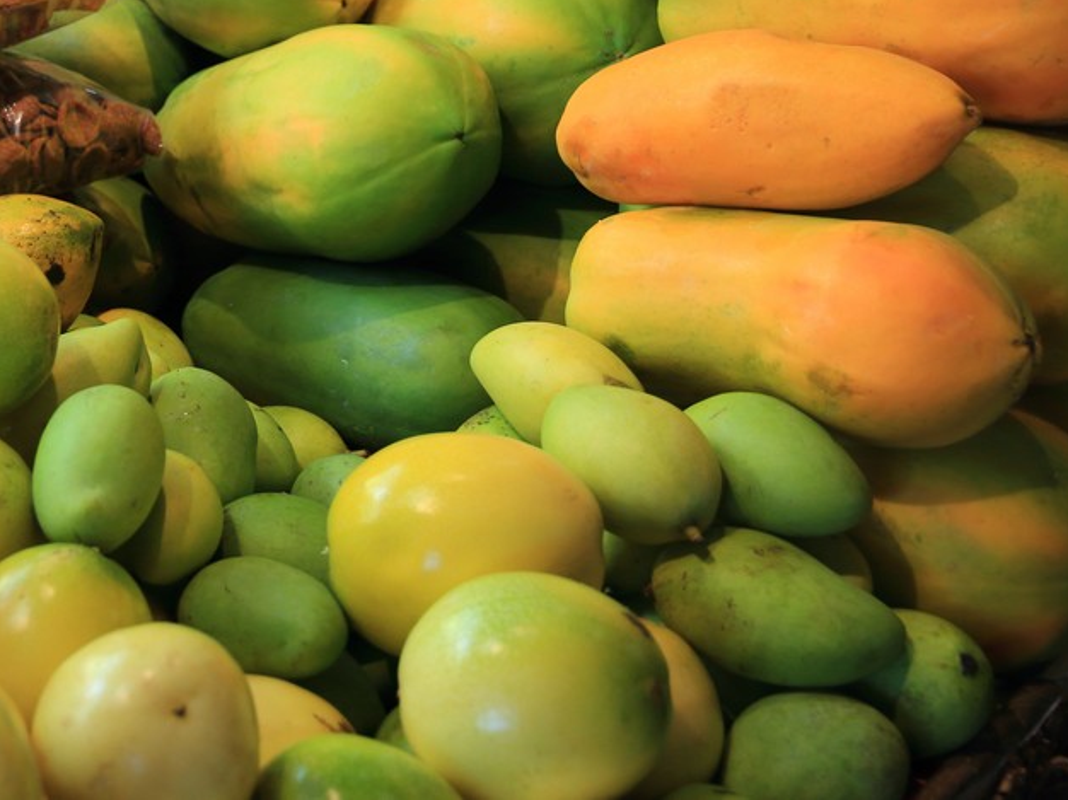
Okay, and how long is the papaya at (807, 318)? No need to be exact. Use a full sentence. End to end, the papaya at (807, 318) spans about 19 cm.
